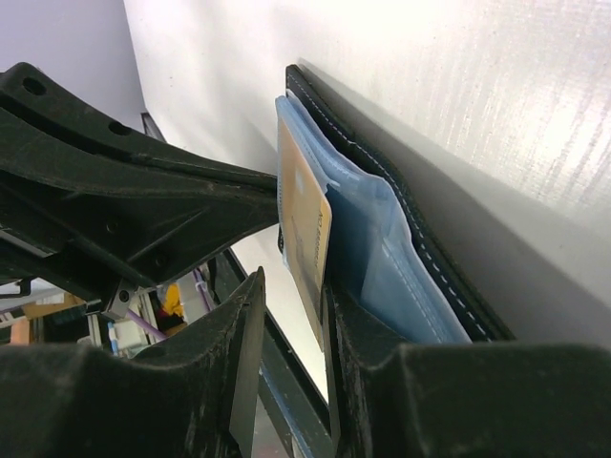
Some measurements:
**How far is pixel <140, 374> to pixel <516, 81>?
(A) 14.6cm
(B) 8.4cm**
B

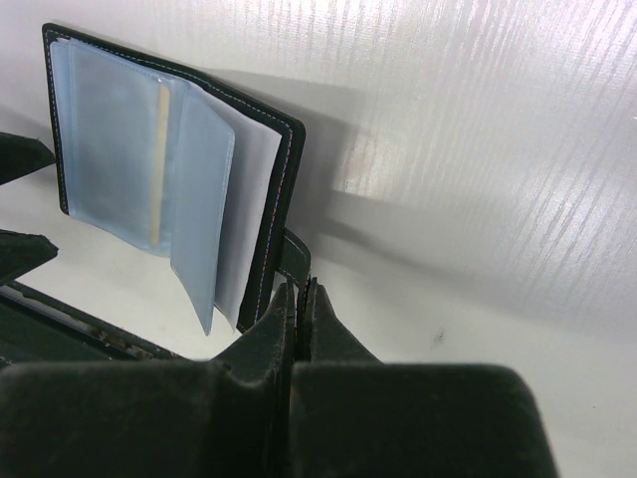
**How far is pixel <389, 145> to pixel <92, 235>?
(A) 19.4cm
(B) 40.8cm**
A

